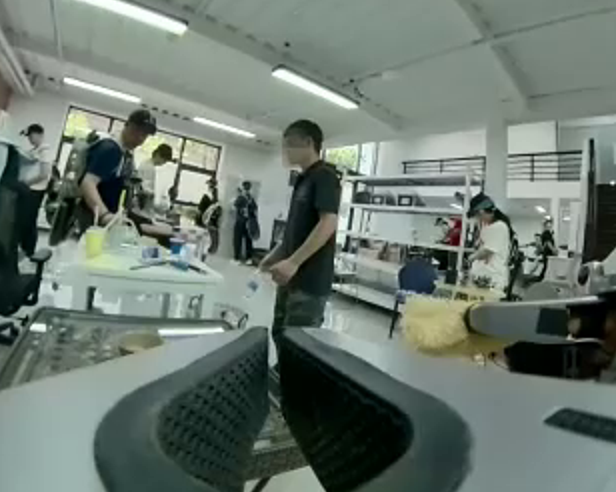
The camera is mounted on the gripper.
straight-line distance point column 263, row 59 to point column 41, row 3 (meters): 2.65
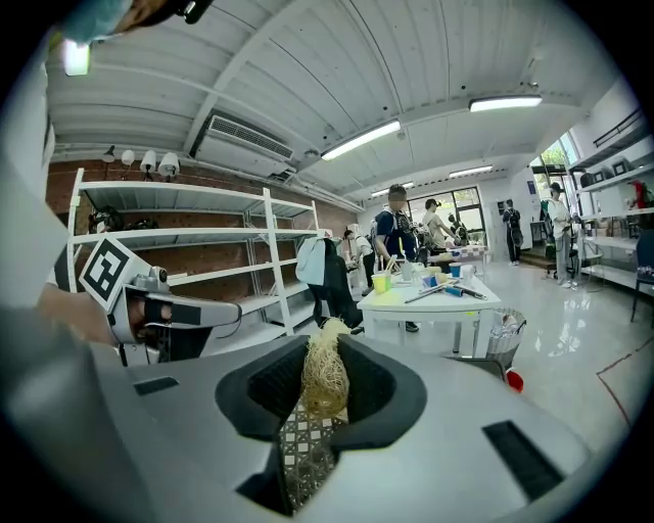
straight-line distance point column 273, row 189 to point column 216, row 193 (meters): 1.55
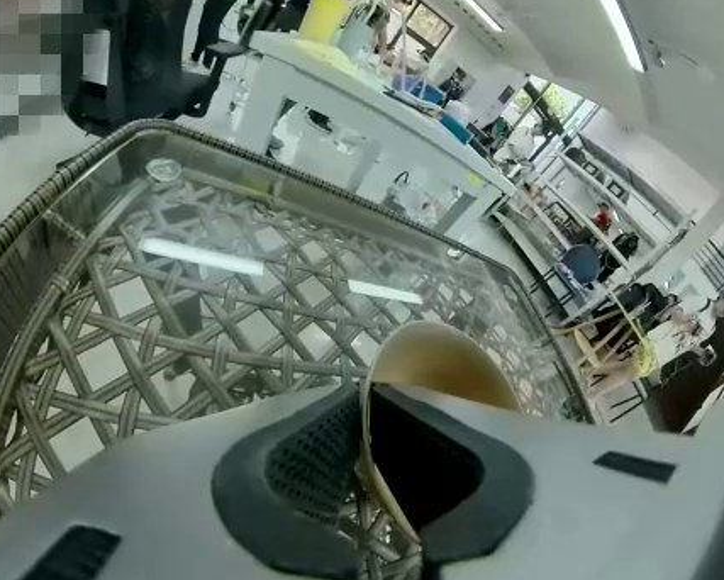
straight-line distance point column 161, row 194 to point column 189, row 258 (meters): 0.07
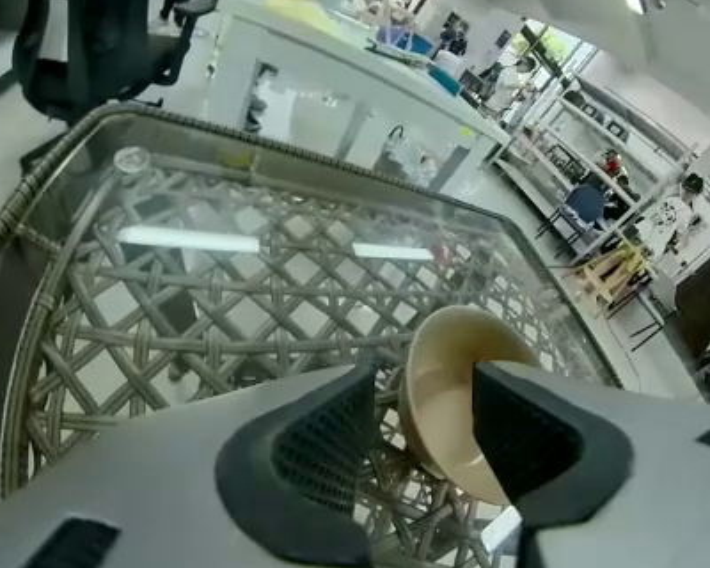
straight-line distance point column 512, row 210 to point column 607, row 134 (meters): 1.58
